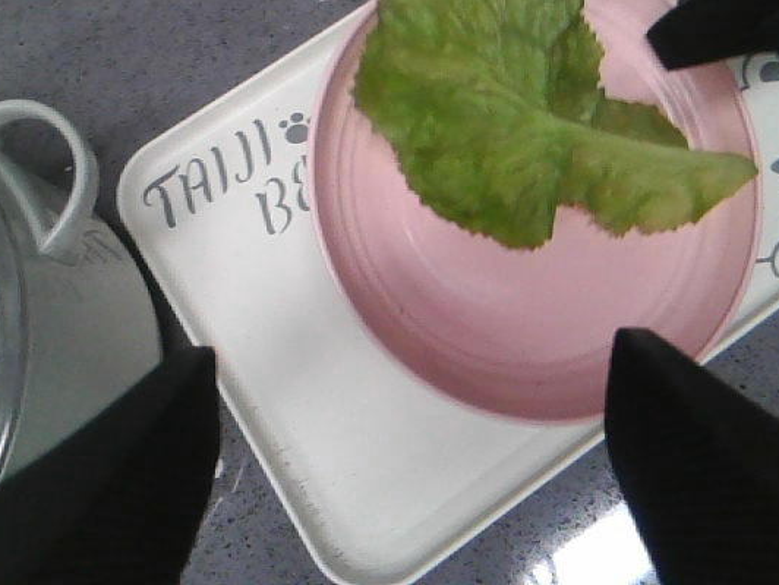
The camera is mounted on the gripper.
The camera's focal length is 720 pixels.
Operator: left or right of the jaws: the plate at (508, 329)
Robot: Right
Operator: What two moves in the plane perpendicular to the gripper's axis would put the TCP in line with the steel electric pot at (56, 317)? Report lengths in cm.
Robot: 13.2 cm left and 7.1 cm down
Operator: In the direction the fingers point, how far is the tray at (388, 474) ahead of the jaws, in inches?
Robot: ~7.0 in
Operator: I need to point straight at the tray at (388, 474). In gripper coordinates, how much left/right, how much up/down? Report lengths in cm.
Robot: 0.7 cm left and 17.9 cm down
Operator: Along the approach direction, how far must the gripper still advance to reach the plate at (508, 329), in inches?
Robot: ~8.5 in
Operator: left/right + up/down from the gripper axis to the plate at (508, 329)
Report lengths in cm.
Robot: 5.4 cm right and 12.3 cm down
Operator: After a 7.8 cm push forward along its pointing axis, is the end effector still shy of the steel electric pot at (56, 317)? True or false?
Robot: True
